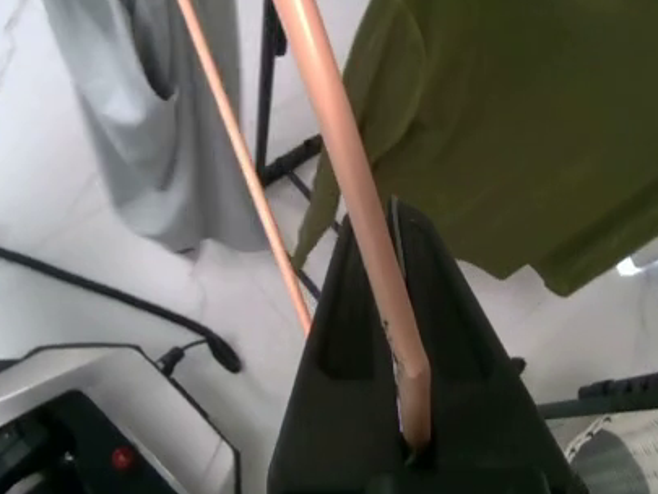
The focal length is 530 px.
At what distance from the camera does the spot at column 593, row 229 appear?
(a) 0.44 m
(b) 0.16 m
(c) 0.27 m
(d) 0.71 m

(d) 0.71 m

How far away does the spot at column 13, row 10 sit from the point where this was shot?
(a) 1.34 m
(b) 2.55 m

(a) 1.34 m

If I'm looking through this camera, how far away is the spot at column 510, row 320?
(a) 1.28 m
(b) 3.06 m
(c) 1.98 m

(a) 1.28 m

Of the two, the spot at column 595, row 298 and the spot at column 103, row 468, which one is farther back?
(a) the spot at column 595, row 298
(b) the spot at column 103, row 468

(a) the spot at column 595, row 298

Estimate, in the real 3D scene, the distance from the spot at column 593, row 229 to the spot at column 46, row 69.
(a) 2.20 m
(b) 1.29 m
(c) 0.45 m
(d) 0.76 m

(b) 1.29 m

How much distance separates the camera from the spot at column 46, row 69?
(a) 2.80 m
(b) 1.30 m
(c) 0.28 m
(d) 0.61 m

(b) 1.30 m

